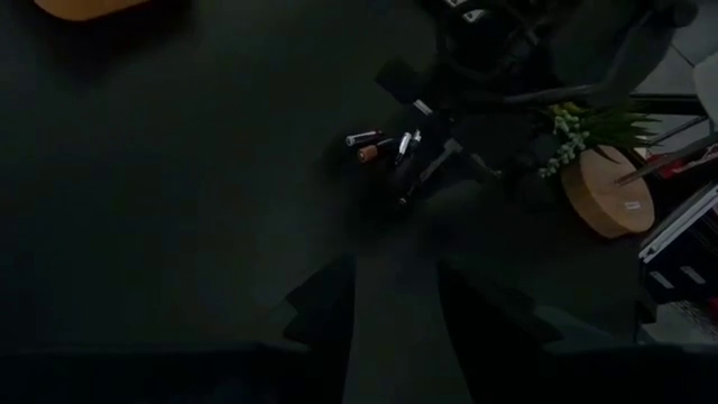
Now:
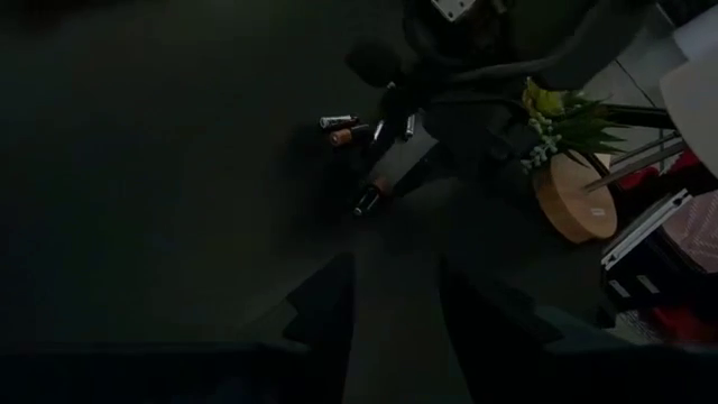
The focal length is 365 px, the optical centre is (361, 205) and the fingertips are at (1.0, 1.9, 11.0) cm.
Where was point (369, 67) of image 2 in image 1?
[399, 85]
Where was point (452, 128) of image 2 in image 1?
[478, 138]
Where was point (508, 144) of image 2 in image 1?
[533, 152]
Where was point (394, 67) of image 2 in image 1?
[423, 84]
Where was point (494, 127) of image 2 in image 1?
[519, 137]
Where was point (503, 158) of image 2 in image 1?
[528, 165]
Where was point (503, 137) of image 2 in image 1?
[528, 146]
